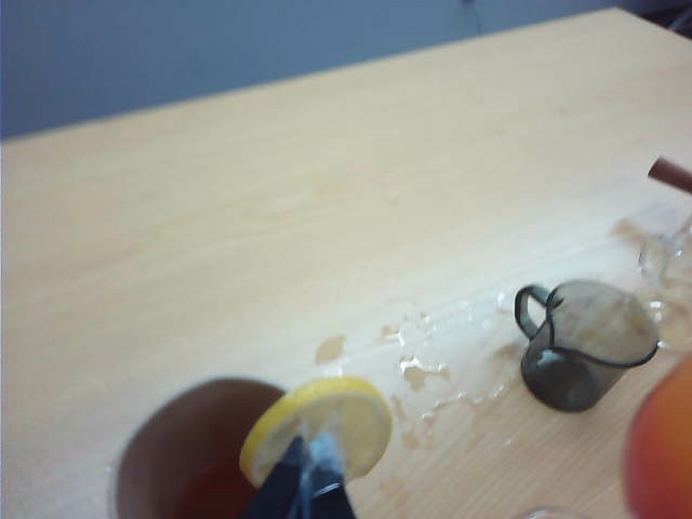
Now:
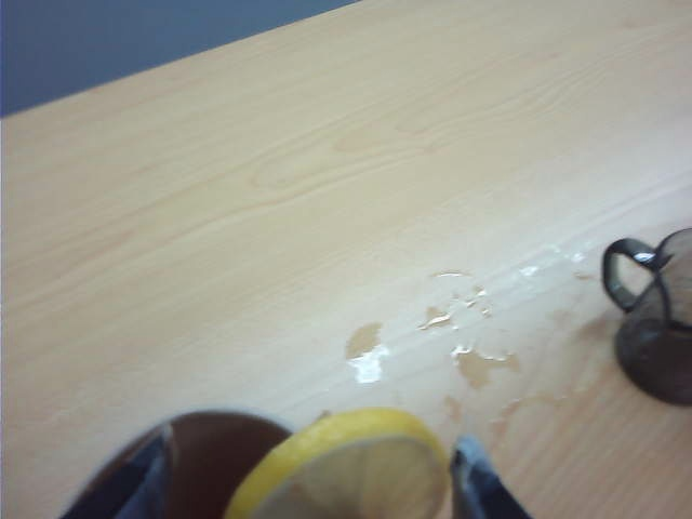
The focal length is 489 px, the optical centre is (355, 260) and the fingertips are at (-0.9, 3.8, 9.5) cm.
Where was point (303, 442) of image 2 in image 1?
[303, 392]
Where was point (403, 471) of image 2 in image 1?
[362, 419]
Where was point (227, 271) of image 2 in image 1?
[222, 285]
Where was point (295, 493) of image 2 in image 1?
[296, 424]
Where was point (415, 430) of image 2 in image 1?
[373, 394]
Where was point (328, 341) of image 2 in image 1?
[302, 346]
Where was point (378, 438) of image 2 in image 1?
[351, 394]
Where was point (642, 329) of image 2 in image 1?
[538, 352]
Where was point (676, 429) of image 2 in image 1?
[559, 428]
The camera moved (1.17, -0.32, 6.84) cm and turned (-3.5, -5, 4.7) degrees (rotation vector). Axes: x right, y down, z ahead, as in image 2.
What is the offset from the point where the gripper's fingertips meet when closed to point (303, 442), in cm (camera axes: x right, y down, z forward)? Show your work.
Same point in image 1: (303, 392)
Lens distortion: small
Without the rotation = (303, 392) rotated by (3.5, 5, -4.7) degrees = (356, 362)
Disparity in y = 362 − 442 = -80 px
Pixels from centre = 362 − 260 = 102 px
Depth = (focal length × move down − pixels from centre × move ahead) ÷ disparity = (489 × (-0.32) − 102 × 6.84) ÷ (-80) = (-156.48 − 697.68) ÷ (-80) = -854.16 ÷ (-80) = 10.7 cm
Right of the camera = (x − centre x) × depth ÷ focal length = (303 − 355) × 10.7 ÷ 489 = -1.1 cm
Down from the camera = (y − centre y) × depth ÷ focal length = (442 − 260) × 10.7 ÷ 489 = 4.0 cm
Offset = (right, down, depth) − fingertips = (-1.1, 4.0, 10.7) − (-0.9, 3.8, 9.5) = (-0.2, 0.2, 1.2) cm
Would closing now pinch that exact spot? maybe
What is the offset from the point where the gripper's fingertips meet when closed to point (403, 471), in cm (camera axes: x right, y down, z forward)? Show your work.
Same point in image 1: (362, 419)
Lens distortion: small
Without the rotation = (362, 419) rotated by (3.5, 5, -4.7) degrees = (416, 385)
Disparity in y = 385 − 471 = -86 px
Pixels from centre = 385 − 260 = 125 px
Depth = (focal length × move down − pixels from centre × move ahead) ÷ disparity = (489 × (-0.32) − 125 × 6.84) ÷ (-86) = (-156.48 − 855) ÷ (-86) = -1011.48 ÷ (-86) = 11.8 cm
Right of the camera = (x − centre x) × depth ÷ focal length = (403 − 355) × 11.8 ÷ 489 = 1.2 cm
Down from the camera = (y − centre y) × depth ÷ focal length = (471 − 260) × 11.8 ÷ 489 = 5.1 cm
Offset = (right, down, depth) − fingertips = (1.2, 5.1, 11.8) − (-0.9, 3.8, 9.5) = (2.1, 1.3, 2.3) cm
Would closing now pinch that exact spot? no
